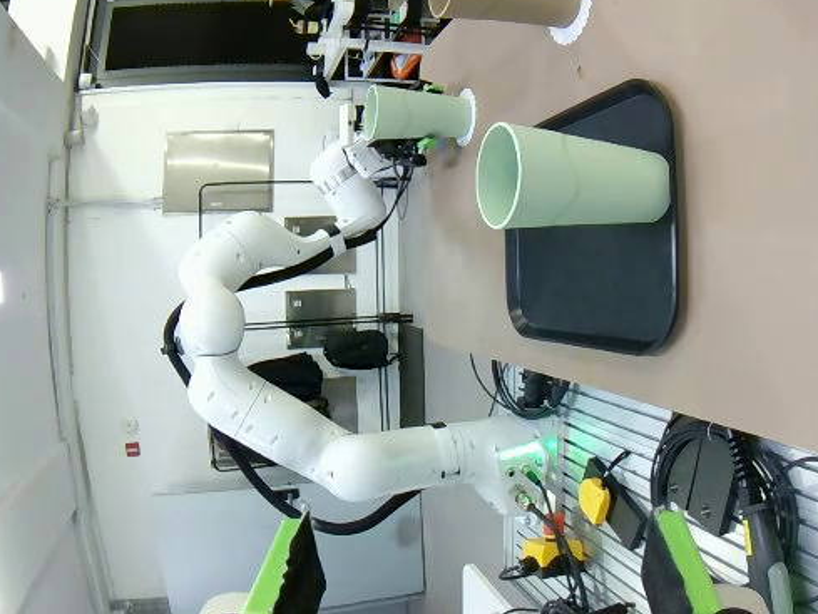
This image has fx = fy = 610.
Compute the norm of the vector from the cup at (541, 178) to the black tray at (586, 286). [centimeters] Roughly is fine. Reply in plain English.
It comes to 23 centimetres.

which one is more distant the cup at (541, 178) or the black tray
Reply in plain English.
I think the black tray.

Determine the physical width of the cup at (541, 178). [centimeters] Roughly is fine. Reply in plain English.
Approximately 7 centimetres.

